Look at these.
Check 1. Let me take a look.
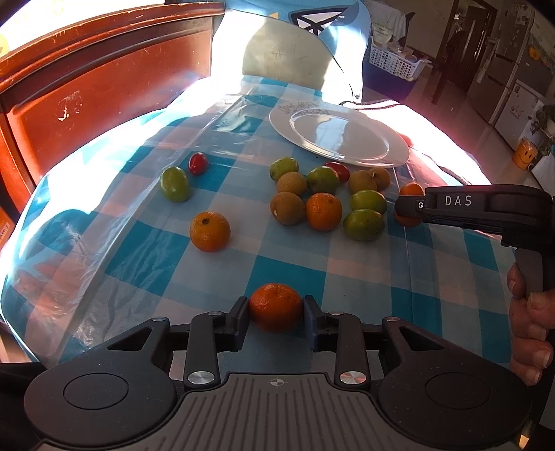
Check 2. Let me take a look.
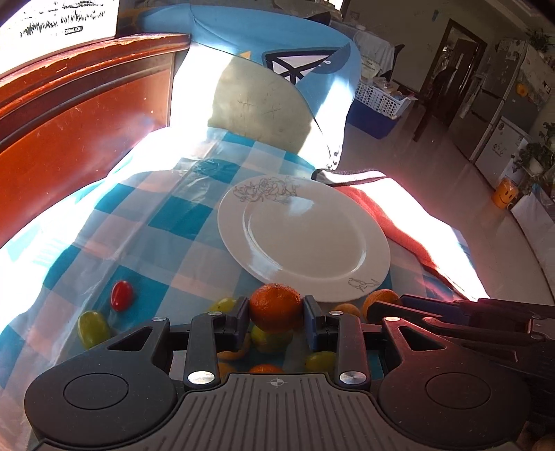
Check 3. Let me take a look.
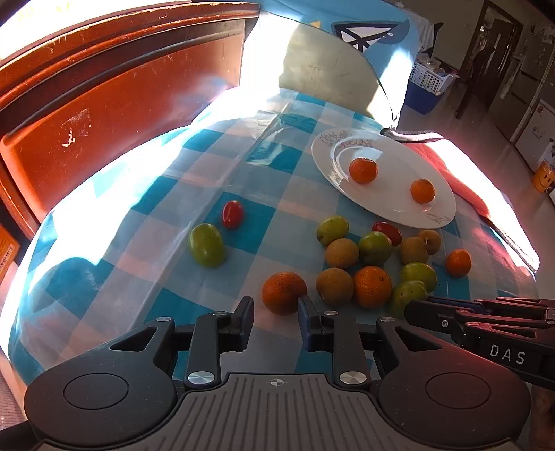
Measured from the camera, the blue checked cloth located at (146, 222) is 21.6 cm away.
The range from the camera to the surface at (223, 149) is 29.8 cm.
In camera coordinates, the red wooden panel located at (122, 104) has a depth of 20.7 cm.
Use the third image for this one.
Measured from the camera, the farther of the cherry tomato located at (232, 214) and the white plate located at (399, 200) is the white plate.
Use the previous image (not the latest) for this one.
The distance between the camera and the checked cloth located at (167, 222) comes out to 26.1 cm.
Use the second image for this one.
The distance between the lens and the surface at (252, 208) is 30.0 cm.
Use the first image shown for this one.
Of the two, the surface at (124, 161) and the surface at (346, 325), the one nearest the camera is the surface at (346, 325).
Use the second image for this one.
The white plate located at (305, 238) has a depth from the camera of 29.0 cm.
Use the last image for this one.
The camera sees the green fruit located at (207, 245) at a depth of 18.8 cm.
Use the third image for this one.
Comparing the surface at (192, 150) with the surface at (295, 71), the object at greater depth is the surface at (295, 71).
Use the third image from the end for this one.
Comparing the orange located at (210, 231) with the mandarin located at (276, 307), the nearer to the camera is the mandarin.
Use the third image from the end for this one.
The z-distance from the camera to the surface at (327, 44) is 38.5 cm.
